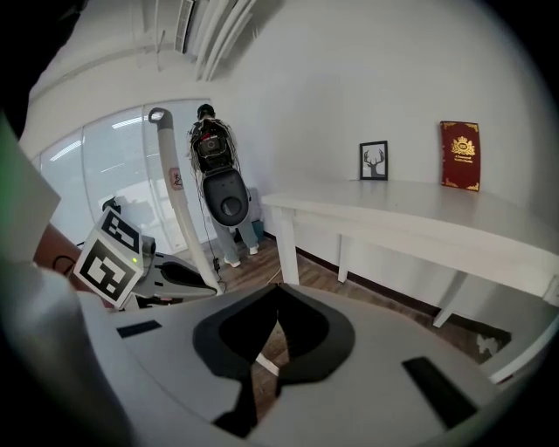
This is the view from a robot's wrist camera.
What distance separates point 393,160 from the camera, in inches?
20in, roughly.
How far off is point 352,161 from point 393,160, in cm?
Roughly 23cm.
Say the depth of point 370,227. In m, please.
About 0.19m from the camera.
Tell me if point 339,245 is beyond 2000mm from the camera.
no
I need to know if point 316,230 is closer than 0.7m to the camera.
no
